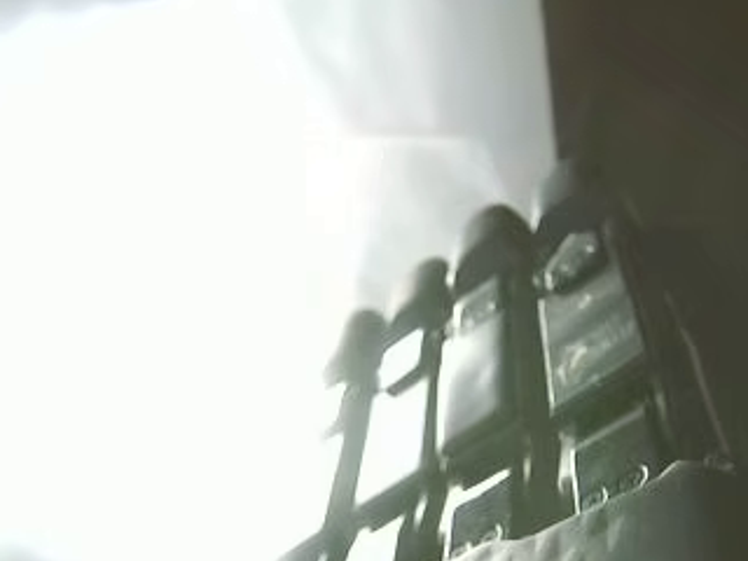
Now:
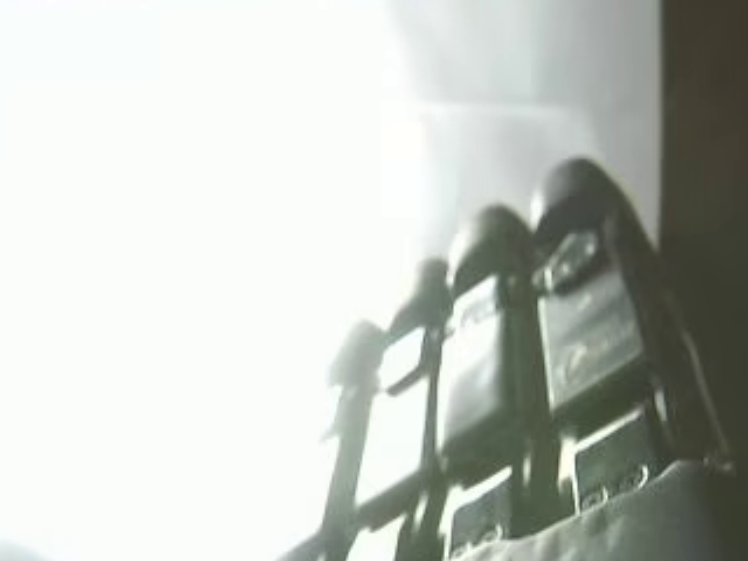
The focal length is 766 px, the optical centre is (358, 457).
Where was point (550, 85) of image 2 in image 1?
[448, 117]
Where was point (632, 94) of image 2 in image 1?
[522, 124]
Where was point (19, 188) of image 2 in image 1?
out of view
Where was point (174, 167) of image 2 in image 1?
[115, 202]
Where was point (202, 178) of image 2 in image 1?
[142, 212]
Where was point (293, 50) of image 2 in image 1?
[220, 90]
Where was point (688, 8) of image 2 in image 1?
[565, 45]
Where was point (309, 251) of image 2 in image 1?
[248, 277]
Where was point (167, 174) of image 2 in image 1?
[109, 209]
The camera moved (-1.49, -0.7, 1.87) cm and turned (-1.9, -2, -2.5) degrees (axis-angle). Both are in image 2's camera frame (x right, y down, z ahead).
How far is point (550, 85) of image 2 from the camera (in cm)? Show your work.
Same point in image 1: (448, 117)
Lens distortion: small
Without the rotation = (448, 117) rotated by (1.9, 2, 2.5) degrees = (492, 89)
Disparity in x = 492 - 550 = -58 px
Pixels from centre = 492 - 358 = 134 px
Depth = (focal length · move right - pixels from centre · move ahead) / disparity = (766 · (-1.49) - 134 · 1.87) / (-58) = (-1141.34 - 250.58) / (-58) = -1391.92 / (-58) = 24.0 cm
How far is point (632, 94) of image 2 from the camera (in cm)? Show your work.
Same point in image 1: (522, 124)
Lens distortion: small
Without the rotation = (522, 124) rotated by (1.9, 2, 2.5) degrees = (568, 99)
Disparity in x = 568 - 632 = -64 px
Pixels from centre = 568 - 358 = 210 px
Depth = (focal length · move right - pixels from centre · move ahead) / disparity = (766 · (-1.49) - 210 · 1.87) / (-64) = (-1141.34 - 392.7) / (-64) = -1534.04 / (-64) = 24.0 cm
